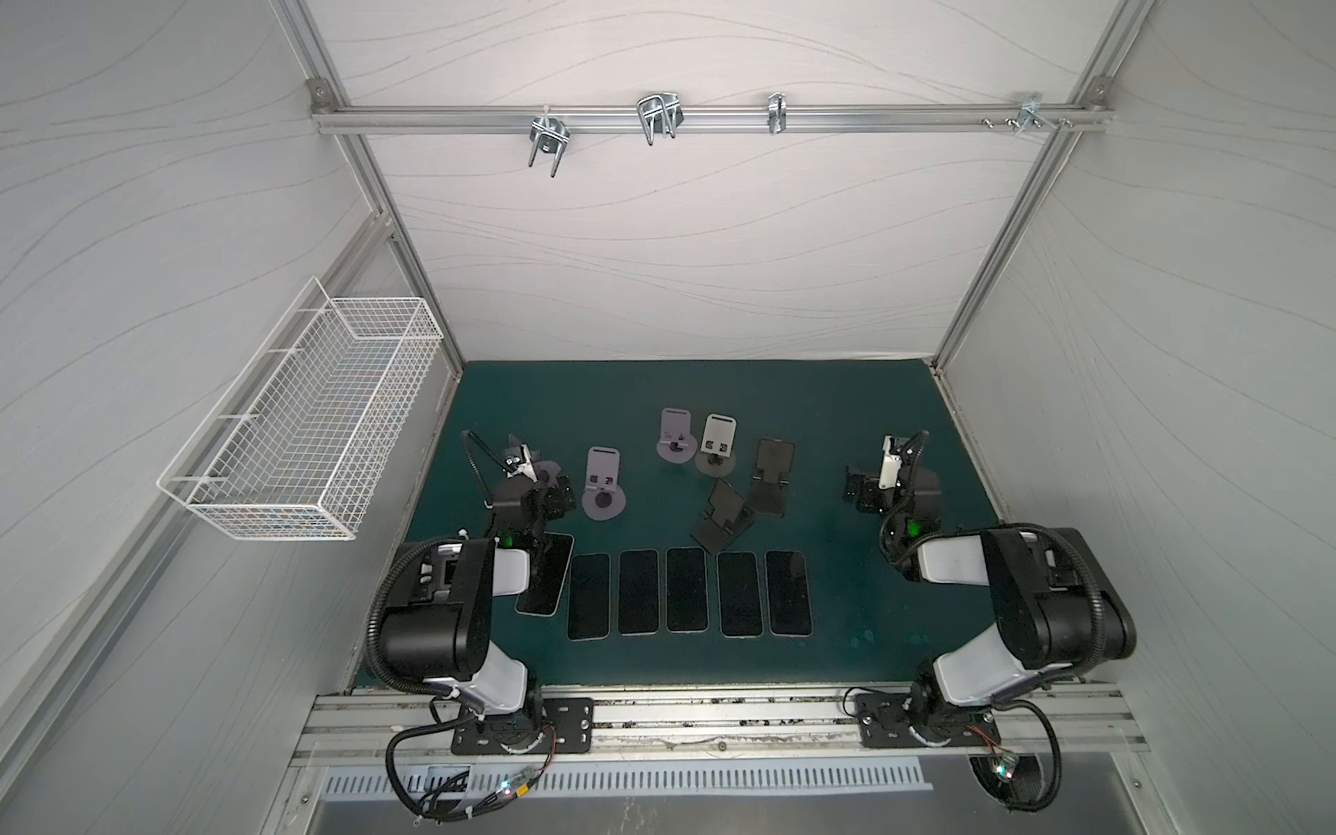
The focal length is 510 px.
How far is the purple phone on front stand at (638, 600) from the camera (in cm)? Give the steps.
Real size ≈ 11.0 cm
Edges: (638, 566), (638, 634)
Size in pixels = 634 - 566 = 68 px
Distance = focal length * real size / size in pixels = 510 * 11.0 / 68 = 82.5 cm
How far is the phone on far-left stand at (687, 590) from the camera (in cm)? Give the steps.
Real size ≈ 14.8 cm
Edges: (687, 546), (687, 634)
Size in pixels = 634 - 546 = 88 px
Distance = focal length * real size / size in pixels = 510 * 14.8 / 88 = 85.8 cm
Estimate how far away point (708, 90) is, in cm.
81.2
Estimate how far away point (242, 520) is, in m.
0.57
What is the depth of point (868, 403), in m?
1.20
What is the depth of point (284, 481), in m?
0.66
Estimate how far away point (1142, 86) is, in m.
0.77
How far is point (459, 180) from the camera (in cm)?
92.4
